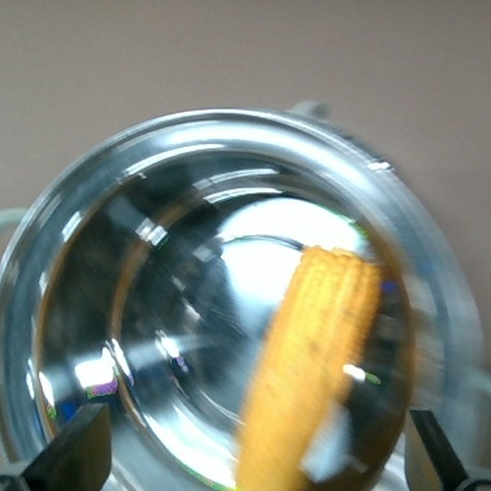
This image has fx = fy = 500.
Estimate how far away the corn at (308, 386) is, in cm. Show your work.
Physical span ≈ 5.3 cm
Endpoints: (257, 369), (344, 399)
Span in pixels = √((344 - 257)² + (399 - 369)²) = 92 px
Depth = focal length · physical span / span in pixels = 500 · 5.3 / 92 = 28.8 cm
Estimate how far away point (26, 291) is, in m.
0.259
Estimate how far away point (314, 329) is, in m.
0.277
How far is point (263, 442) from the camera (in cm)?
27.8
